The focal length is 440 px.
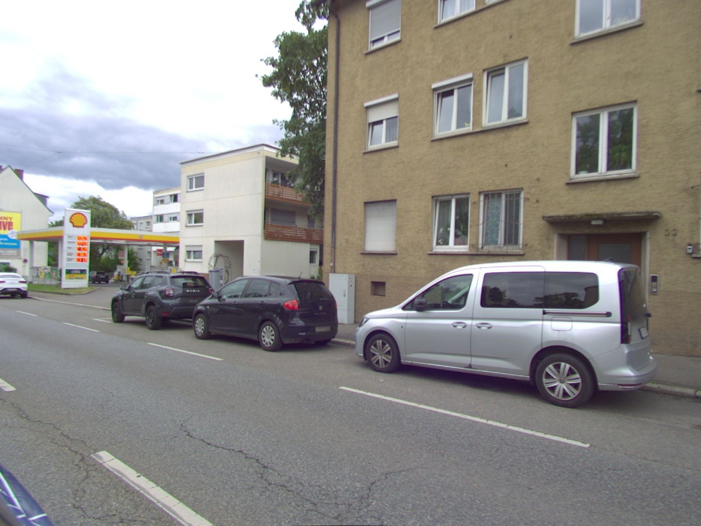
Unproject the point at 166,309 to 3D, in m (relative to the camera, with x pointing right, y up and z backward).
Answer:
(-5.10, -1.25, -12.10)

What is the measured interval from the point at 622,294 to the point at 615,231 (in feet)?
13.8

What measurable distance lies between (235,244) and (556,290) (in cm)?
3010

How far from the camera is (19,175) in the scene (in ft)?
222

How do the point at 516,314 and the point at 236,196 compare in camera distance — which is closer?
the point at 516,314

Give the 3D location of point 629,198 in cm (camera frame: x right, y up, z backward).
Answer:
(533, 120, -835)

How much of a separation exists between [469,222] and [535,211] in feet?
5.65

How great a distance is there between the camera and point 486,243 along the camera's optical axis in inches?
408

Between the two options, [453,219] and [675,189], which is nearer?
[675,189]

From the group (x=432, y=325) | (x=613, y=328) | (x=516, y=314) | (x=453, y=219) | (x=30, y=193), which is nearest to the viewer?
(x=613, y=328)

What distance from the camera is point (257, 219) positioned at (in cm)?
2888

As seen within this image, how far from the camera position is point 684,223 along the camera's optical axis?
7817 millimetres

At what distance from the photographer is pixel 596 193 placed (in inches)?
344

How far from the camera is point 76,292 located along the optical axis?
104ft

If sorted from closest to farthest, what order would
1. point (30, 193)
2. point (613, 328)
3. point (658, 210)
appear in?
point (613, 328) → point (658, 210) → point (30, 193)

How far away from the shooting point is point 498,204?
10.3m

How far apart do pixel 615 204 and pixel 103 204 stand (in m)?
78.7

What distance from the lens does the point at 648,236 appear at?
8.38 m

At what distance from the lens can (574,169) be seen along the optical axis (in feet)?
29.9

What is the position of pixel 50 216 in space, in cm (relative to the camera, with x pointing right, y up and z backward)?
(-4678, 699, -6786)

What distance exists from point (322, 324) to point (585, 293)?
17.2 feet

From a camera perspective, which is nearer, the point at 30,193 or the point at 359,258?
the point at 359,258

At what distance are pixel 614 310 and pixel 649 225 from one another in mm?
4194
